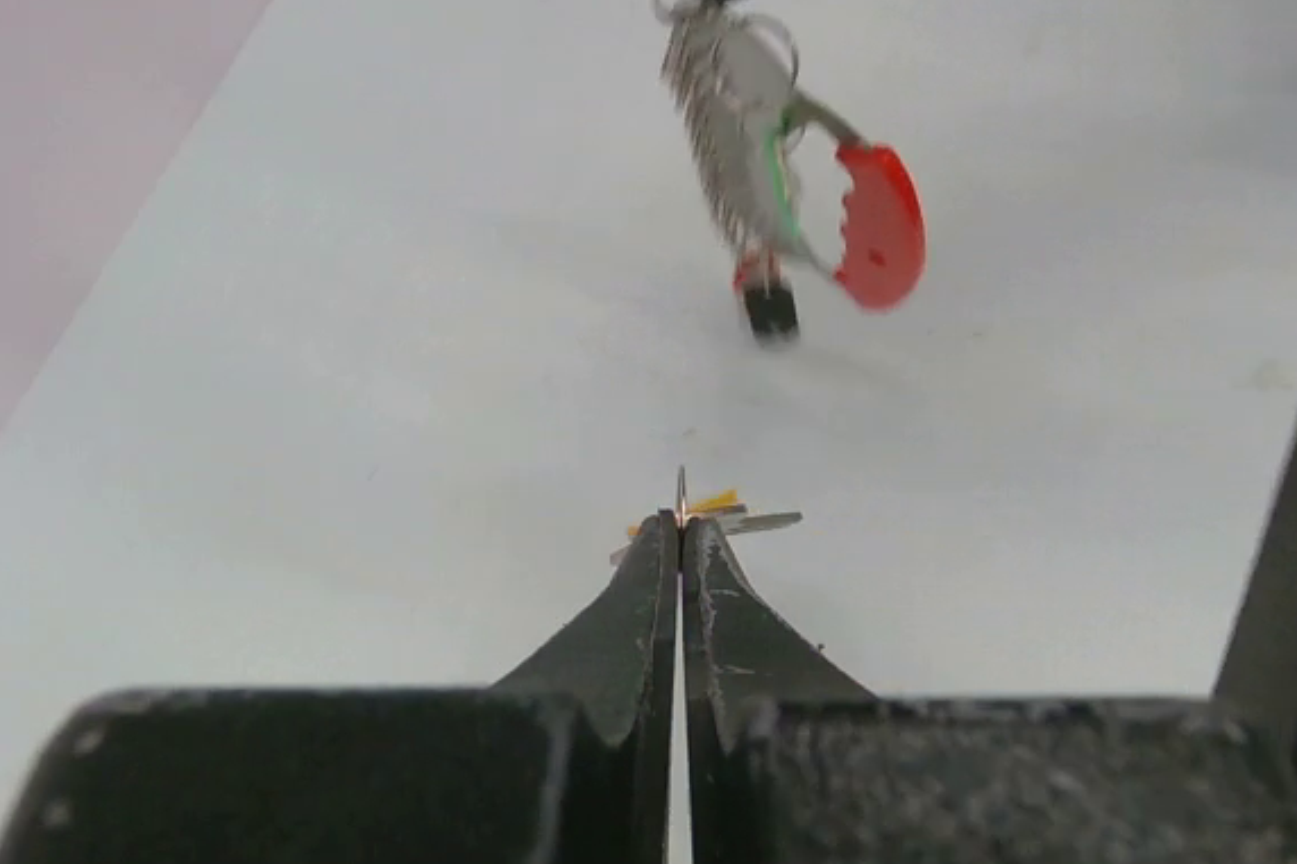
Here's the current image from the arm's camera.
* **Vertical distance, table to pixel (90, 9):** 9.9 centimeters
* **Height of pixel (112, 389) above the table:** 0.0 centimeters
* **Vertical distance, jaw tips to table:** 25.7 centimeters
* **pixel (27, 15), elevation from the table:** 12.2 centimeters
